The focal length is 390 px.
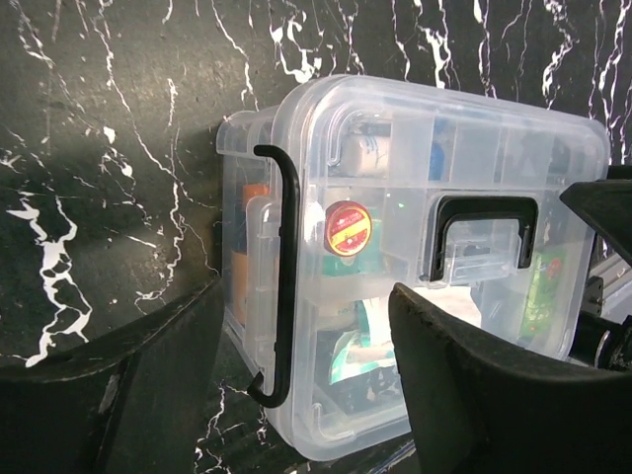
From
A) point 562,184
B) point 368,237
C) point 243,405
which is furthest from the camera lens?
point 243,405

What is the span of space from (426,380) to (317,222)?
70mm

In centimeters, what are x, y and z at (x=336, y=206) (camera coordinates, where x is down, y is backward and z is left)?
(-1.3, -15.0, -1.1)

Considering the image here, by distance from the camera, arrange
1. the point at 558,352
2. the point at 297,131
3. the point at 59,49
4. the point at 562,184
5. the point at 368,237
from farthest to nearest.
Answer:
the point at 558,352, the point at 562,184, the point at 59,49, the point at 368,237, the point at 297,131

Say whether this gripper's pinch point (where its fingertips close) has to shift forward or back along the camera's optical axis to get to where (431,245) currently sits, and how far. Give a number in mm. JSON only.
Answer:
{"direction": "forward", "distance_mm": 28}

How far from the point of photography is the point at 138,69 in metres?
0.220

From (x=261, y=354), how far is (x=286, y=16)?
0.217 metres

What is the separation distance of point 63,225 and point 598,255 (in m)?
0.629

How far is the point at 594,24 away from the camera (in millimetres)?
414

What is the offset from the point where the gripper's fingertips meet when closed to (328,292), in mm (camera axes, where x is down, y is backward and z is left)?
(3, -12, -10)

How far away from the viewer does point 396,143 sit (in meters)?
0.156

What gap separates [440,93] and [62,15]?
195mm

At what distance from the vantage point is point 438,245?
17.9 cm

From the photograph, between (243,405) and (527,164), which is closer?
(527,164)

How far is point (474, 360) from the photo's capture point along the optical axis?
7.3cm

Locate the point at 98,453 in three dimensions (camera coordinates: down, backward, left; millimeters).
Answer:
(37, -66, 37)

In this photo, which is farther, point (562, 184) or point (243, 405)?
point (243, 405)

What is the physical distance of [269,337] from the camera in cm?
15.7

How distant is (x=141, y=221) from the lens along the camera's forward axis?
23.9 cm

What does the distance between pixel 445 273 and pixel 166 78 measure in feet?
0.630

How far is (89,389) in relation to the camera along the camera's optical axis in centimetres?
5.9

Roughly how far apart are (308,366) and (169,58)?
191 mm

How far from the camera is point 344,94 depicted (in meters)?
0.139

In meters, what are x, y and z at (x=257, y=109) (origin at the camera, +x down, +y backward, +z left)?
(-0.085, -0.252, 0.034)

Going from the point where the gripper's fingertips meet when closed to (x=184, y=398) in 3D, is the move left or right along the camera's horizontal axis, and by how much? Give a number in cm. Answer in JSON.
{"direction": "left", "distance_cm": 3.1}

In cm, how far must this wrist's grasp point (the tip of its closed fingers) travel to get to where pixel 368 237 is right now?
3.5

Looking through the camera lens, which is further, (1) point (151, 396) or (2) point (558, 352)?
(2) point (558, 352)
